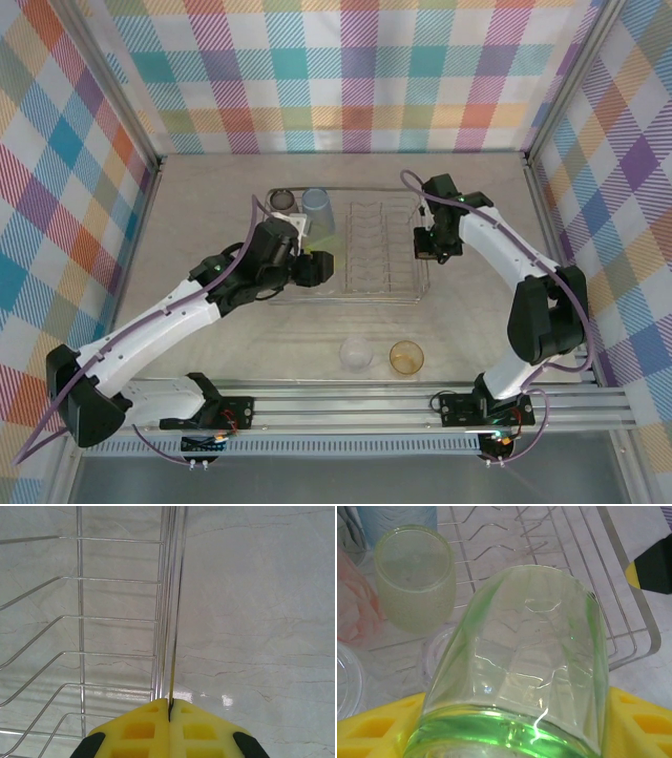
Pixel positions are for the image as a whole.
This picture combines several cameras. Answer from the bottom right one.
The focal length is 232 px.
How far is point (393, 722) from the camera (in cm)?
6.7
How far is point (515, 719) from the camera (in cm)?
6.5
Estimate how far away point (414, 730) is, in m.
0.07
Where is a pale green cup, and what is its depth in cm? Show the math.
Position in the image: (414, 578)
Endpoints: (376, 583), (455, 576)
Apparent size = sqrt((455 - 376)^2 + (583 - 576)^2) = 79 px
Physical size: about 6.0 cm
Depth = focal length * physical size / apparent size = 232 * 6.0 / 79 = 17.6 cm
